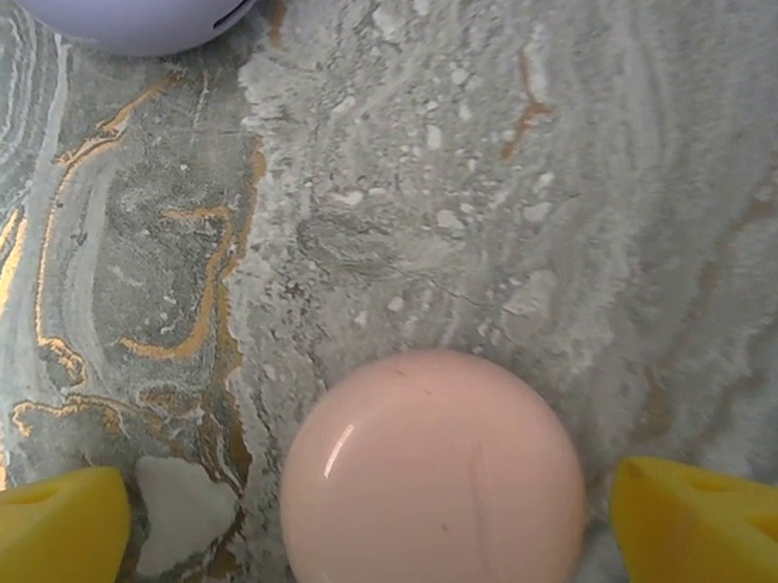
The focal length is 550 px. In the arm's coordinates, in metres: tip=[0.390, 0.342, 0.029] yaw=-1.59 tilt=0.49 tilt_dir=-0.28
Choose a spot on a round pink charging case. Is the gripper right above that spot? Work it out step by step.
Round pink charging case: pixel (431, 491)
Going straight down, the gripper lands at: (368, 486)
Offset right in the image ≈ 0.007 m
Offset up in the image ≈ 0.005 m
Image right, in the arm's axes = (cos(yaw), sin(yaw)) = (cos(-1.59), sin(-1.59)) = (-0.019, -1.000)
Image up, in the arm's axes = (-sin(yaw), cos(yaw)) = (1.000, -0.019)
Move = offset right · image right + offset up · image up = 0.007 · (-0.019, -1.000) + 0.005 · (1.000, -0.019) = (0.005, -0.007) m
Target = tip + move = (0.390, 0.342) + (0.005, -0.007) = (0.395, 0.335) m
Length of the move = √(0.005² + (-0.007)²) = 0.009 m
Lined up (within 0.02 m)? 0.009 < 0.02, so yes
